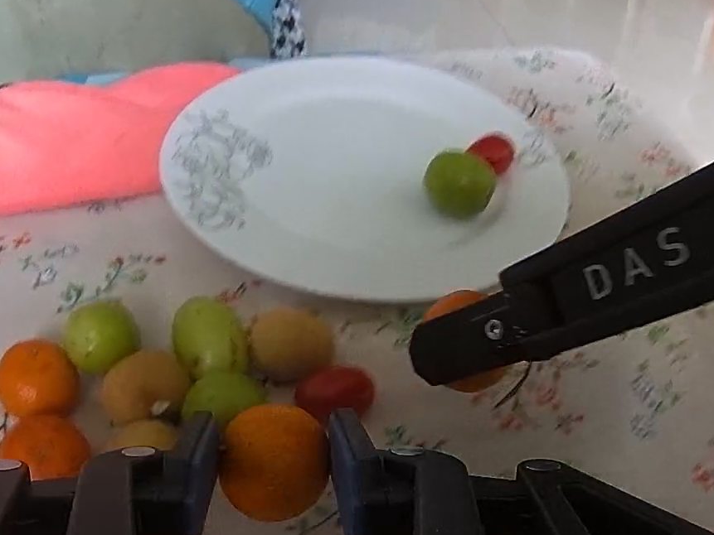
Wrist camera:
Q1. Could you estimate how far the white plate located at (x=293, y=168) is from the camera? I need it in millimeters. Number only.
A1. 312

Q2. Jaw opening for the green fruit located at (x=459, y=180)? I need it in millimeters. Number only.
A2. 32

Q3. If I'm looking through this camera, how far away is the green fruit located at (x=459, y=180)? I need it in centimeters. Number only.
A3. 27.0

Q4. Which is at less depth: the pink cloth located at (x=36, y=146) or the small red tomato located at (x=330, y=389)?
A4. small red tomato

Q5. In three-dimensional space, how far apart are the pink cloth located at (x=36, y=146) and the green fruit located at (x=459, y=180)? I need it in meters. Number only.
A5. 0.219

